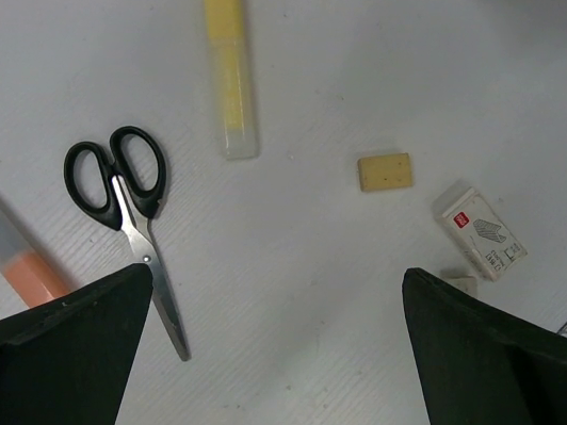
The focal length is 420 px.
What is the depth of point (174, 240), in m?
0.28
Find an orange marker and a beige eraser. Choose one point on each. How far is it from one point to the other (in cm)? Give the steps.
Orange marker: at (28, 273), depth ≈ 25.5 cm
Beige eraser: at (387, 172), depth ≈ 27.0 cm
Gap in the image plane ≈ 23.4 cm
Depth gap = 27.0 - 25.5 = 1.5 cm
Distance = √(gap in the image plane² + depth gap²) = √(23.4² + 1.5²) = 23.4 cm
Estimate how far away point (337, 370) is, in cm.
27.7
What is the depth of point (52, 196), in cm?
27.2
